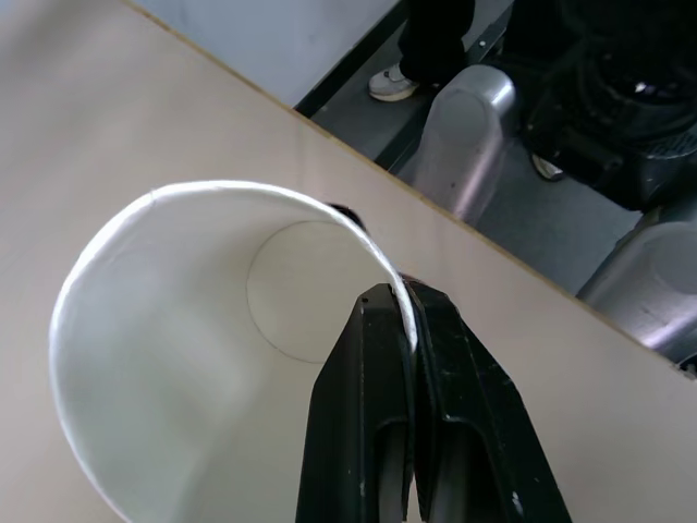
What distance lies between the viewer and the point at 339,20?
0.918 metres

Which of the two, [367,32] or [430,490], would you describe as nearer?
[430,490]

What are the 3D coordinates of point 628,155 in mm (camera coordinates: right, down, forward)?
(246, -95, 372)

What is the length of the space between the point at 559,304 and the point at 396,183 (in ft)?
0.417

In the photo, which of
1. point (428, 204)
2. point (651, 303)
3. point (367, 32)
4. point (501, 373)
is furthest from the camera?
point (367, 32)

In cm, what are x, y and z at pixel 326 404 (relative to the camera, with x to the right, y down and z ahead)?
(-0.3, 2.1, 6.2)

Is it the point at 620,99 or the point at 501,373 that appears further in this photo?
the point at 620,99

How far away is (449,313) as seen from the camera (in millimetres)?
73

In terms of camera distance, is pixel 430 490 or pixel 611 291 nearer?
pixel 430 490

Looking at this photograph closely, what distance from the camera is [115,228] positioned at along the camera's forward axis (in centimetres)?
7.1

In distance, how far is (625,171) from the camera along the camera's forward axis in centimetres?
38.3

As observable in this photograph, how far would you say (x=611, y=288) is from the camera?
407 mm

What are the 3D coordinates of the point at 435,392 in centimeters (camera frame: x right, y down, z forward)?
(1.2, 1.9, 6.2)

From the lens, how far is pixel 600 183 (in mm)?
407

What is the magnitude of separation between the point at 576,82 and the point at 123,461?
41.5 centimetres

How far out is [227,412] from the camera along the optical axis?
118mm

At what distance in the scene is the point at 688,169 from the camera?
367 mm

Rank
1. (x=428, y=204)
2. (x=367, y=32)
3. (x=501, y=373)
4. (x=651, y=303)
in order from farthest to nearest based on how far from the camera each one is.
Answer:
(x=367, y=32), (x=651, y=303), (x=428, y=204), (x=501, y=373)

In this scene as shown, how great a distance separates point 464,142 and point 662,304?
0.235 meters

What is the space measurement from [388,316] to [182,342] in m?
0.065

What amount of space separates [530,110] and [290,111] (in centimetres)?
23.3

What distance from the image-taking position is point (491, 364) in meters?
0.065

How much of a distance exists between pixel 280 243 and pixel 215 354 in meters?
0.040
